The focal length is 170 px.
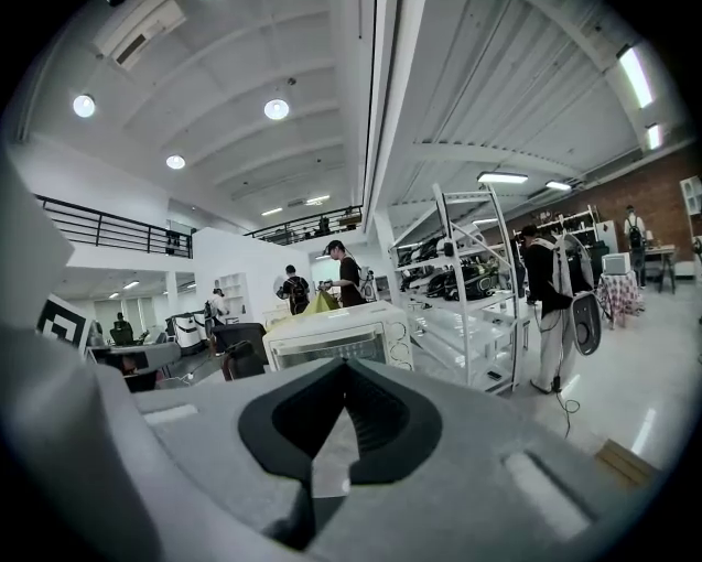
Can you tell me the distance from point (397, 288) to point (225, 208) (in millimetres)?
7603

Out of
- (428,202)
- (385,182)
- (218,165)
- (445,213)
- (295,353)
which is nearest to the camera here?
(295,353)

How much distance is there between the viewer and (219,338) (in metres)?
1.019

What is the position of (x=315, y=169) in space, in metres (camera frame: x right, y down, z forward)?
(-1.387, -4.423, 5.783)

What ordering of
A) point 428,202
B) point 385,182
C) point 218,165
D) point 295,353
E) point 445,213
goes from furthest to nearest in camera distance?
point 218,165 → point 428,202 → point 385,182 → point 445,213 → point 295,353

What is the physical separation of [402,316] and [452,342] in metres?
1.374

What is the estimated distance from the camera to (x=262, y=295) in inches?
157.24

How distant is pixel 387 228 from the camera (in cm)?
305.9

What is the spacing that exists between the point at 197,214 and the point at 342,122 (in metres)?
6.499

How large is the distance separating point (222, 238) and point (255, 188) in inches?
130.36

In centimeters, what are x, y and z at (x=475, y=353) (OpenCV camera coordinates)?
(150.6, 87.9, 166.8)

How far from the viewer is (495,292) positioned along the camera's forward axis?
1202 millimetres

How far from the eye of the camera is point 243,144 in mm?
3724

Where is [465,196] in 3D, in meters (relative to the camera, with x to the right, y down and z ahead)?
(0.935, -0.682, 1.118)

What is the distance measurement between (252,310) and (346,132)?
582.4cm

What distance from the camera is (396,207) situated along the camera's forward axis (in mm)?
3607

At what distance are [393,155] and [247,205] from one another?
7.888 meters

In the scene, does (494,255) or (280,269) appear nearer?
(494,255)

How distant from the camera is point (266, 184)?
590.8 centimetres

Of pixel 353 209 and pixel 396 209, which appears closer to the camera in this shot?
pixel 396 209

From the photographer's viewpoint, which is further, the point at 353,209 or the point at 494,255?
the point at 353,209

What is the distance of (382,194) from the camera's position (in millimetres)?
2411

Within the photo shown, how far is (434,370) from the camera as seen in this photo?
0.522m
